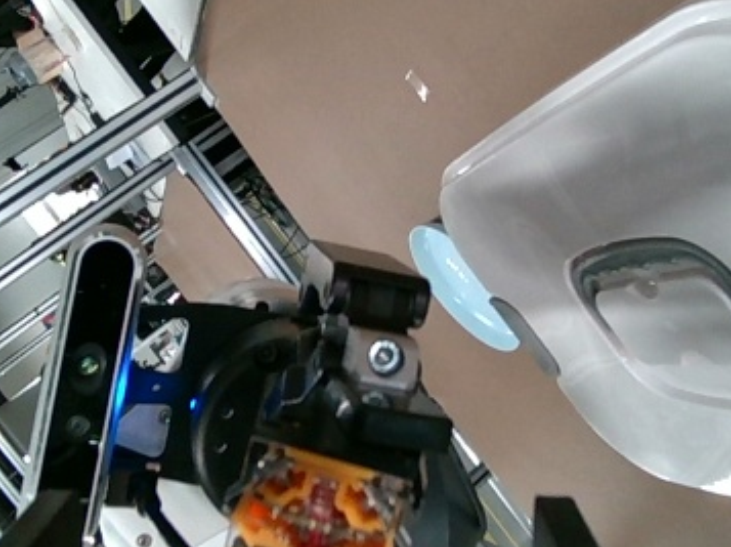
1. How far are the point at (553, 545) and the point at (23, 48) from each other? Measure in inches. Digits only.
99.4
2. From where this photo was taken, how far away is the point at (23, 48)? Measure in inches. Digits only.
91.1
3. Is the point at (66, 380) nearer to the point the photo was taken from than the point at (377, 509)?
no
